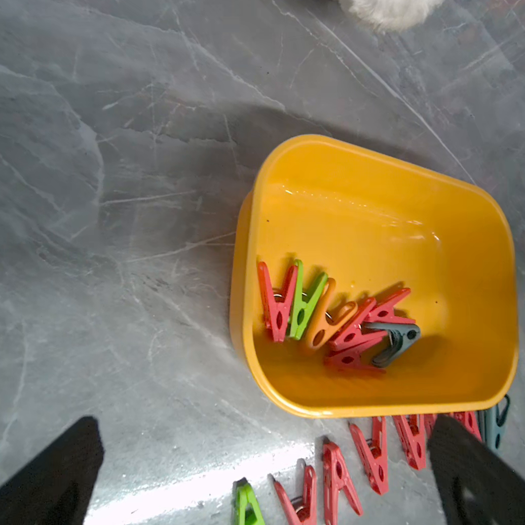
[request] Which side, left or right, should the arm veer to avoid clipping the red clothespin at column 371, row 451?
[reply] Left.
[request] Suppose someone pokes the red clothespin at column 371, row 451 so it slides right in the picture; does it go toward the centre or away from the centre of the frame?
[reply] Away from the centre.
